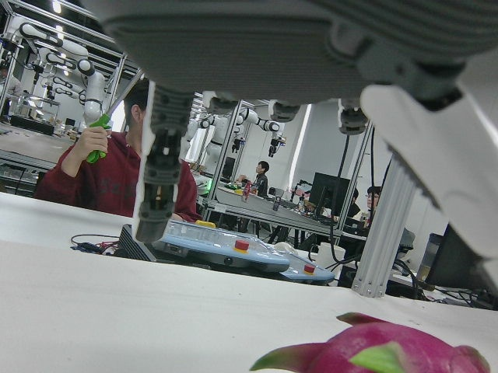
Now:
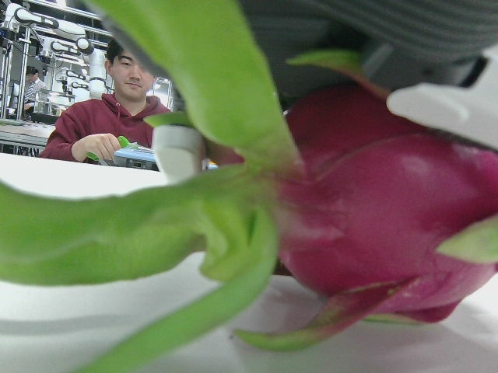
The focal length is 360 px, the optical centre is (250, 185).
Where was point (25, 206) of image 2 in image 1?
out of view
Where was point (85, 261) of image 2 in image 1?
out of view
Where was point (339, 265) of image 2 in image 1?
out of view
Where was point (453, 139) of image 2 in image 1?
out of view
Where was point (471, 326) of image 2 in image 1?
out of view
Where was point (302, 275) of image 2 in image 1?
out of view
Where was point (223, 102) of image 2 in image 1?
out of view
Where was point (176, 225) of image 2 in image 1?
out of view
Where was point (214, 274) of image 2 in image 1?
out of view
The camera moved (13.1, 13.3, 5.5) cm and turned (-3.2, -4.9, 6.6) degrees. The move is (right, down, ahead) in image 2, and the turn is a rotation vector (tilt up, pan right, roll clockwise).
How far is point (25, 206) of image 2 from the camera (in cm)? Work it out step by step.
Match in image 1: out of view, so can't triangulate
Depth ~ 8.9 cm
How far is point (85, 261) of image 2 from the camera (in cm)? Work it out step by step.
Match in image 1: out of view, so can't triangulate
Depth ~ 9.6 cm
